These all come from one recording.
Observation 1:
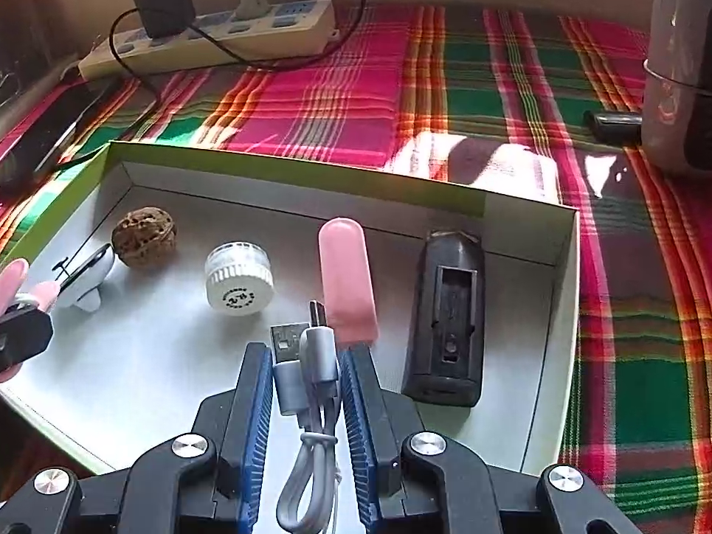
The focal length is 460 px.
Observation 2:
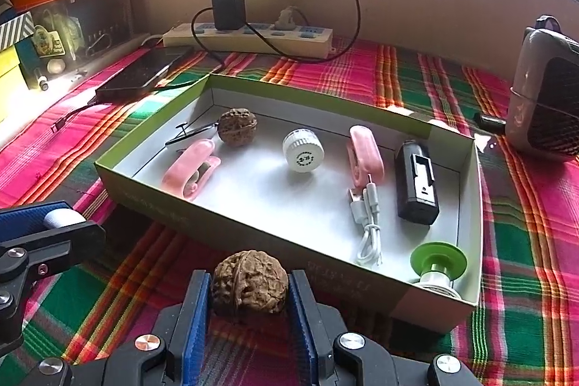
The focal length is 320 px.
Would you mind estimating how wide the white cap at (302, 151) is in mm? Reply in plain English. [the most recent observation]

To grasp the white cap at (302, 151), the gripper must open about 27 mm.

